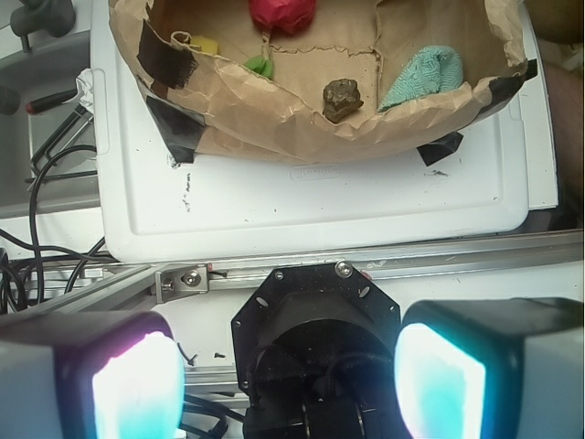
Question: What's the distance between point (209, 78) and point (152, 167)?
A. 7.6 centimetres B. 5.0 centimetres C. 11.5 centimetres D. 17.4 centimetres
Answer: D

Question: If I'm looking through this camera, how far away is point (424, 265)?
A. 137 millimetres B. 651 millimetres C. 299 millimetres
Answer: C

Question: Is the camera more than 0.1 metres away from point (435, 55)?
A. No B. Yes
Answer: B

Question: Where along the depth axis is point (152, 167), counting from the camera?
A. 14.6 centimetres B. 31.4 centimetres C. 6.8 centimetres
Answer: B

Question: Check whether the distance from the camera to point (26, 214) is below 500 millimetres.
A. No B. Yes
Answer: B

